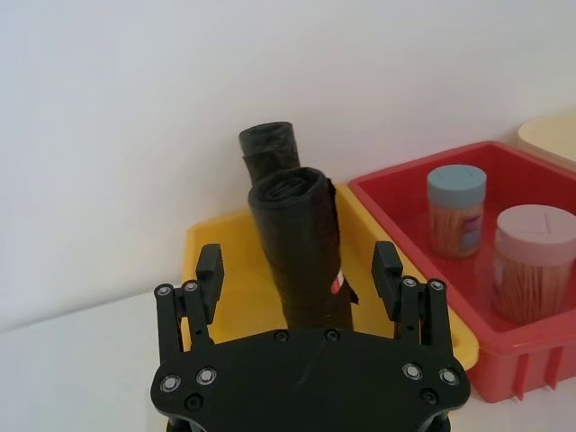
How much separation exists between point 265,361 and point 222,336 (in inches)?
9.49

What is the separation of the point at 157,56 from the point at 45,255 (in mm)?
223

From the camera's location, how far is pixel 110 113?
12.00 inches

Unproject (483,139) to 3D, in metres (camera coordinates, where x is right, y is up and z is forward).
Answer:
(0.232, 0.092, 0.416)

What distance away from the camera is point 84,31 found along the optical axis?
0.276 meters

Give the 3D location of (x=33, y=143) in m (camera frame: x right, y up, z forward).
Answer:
(-0.217, 0.063, 0.300)

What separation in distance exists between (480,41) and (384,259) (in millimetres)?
321

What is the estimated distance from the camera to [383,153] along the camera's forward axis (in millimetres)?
392

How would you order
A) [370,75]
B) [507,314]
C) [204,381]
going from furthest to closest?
[370,75] > [507,314] > [204,381]

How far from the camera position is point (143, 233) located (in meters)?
0.369

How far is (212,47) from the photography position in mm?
304

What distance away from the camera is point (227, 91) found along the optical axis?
322 mm

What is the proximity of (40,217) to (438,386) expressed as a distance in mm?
359

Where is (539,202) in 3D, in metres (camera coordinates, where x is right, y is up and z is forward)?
(0.262, 0.015, 0.364)

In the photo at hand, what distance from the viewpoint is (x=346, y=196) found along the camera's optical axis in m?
0.376

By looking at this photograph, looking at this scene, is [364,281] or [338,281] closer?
[338,281]

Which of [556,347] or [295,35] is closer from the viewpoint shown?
[556,347]

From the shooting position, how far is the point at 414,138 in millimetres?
392

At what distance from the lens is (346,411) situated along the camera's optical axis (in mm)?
96

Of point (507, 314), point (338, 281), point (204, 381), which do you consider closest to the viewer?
point (204, 381)

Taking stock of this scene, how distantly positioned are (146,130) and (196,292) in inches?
8.60

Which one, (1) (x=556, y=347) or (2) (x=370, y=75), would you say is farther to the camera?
(2) (x=370, y=75)

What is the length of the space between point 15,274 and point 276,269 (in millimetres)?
297
